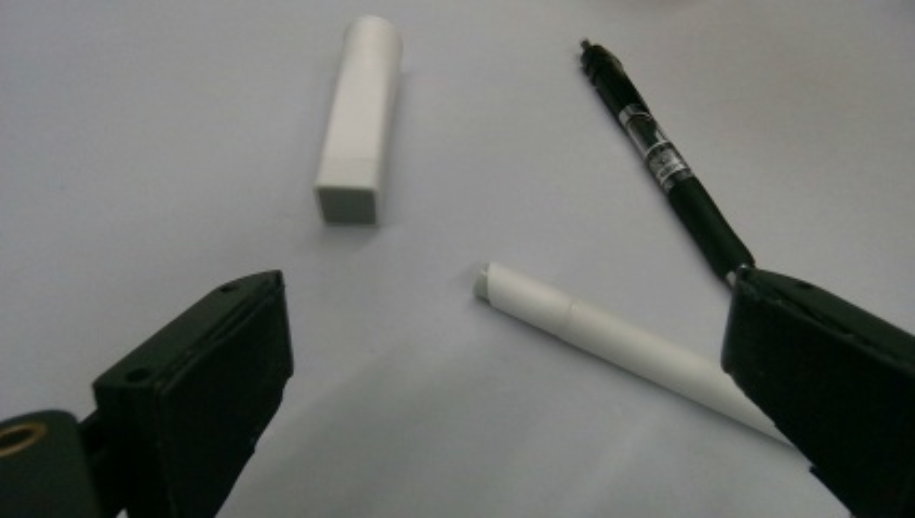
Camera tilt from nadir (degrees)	34
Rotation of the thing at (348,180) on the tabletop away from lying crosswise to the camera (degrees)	89
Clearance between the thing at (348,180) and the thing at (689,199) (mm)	85
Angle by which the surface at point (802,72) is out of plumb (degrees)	90
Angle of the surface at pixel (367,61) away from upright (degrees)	84
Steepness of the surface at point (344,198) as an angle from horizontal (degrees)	89
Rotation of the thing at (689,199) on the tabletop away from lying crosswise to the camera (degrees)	76
